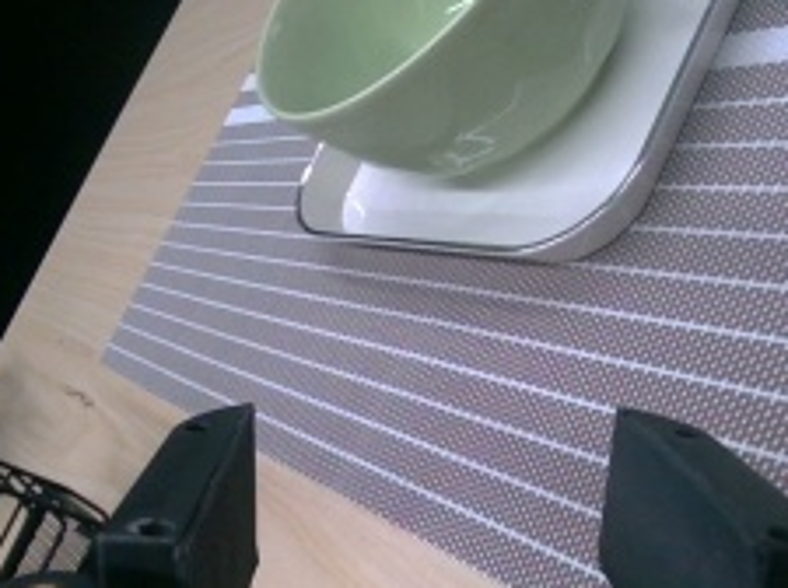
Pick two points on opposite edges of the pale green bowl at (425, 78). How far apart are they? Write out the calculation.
Physical size ≈ 10.4 cm
Edge pixels: (257, 80), (593, 80)
Size in pixels = 593 − 257 = 336 px
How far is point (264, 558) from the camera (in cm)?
26.0
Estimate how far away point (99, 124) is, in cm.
114.3
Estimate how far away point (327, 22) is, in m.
0.27
